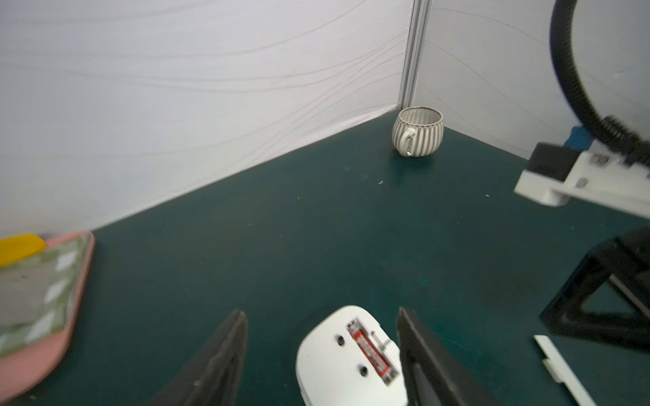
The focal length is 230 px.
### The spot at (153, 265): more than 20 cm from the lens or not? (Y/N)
Y.

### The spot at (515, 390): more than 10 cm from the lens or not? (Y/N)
Y.

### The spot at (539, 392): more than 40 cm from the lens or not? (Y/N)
N.

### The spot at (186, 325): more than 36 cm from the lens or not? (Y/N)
N.

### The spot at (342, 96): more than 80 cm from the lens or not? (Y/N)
N.

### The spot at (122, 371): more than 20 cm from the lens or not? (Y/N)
Y.

